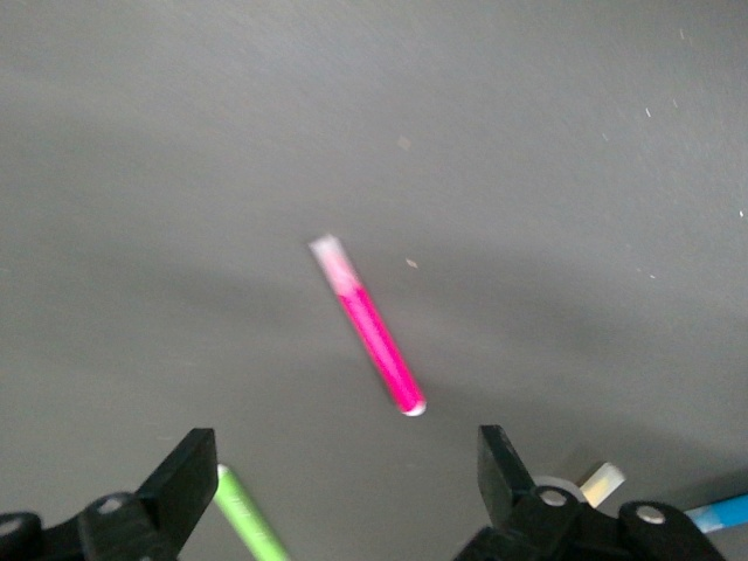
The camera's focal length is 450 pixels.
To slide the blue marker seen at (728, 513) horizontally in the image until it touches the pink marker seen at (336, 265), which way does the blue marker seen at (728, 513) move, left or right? Left
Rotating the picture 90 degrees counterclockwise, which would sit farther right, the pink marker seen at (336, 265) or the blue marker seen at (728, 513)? The blue marker
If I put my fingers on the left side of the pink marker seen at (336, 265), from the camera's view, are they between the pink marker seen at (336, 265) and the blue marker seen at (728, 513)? No
